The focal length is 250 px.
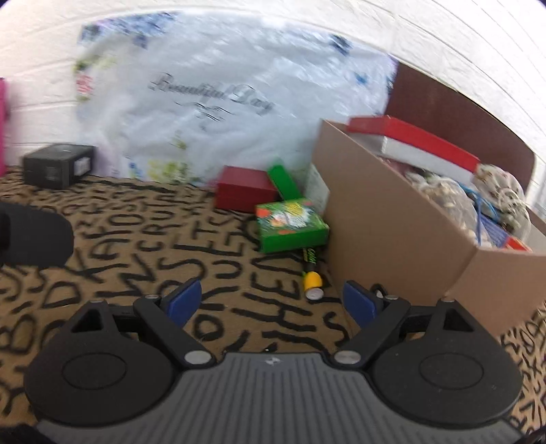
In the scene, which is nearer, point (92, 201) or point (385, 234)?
point (385, 234)

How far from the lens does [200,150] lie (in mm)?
349

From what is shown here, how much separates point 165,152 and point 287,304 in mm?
287

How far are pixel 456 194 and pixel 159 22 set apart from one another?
1.343ft

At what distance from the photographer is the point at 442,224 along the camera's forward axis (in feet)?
0.351

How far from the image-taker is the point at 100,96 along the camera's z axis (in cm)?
28.9

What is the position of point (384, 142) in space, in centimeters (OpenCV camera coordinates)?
(9.9, -7.4, 20.8)

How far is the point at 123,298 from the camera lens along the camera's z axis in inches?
6.37

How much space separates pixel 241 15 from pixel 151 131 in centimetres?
21.1

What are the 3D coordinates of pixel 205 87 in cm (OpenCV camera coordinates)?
(-9.4, -18.5, 30.2)

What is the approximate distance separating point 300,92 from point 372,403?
1.137 feet

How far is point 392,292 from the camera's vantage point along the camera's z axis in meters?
0.142

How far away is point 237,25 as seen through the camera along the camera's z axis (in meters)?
0.257

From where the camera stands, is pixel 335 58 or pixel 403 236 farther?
pixel 335 58

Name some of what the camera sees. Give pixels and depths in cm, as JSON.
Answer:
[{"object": "green carton", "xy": [285, 180], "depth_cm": 31.4}, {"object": "yellow-tipped battery", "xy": [311, 271], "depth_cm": 22.0}, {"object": "green printed box", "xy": [290, 224], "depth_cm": 24.7}, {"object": "cardboard box", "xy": [392, 218], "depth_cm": 15.2}, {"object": "dark red box", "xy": [244, 191], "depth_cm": 29.7}]

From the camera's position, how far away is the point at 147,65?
0.895 feet

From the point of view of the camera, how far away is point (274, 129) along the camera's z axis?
338 millimetres

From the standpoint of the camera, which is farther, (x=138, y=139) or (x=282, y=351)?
(x=138, y=139)
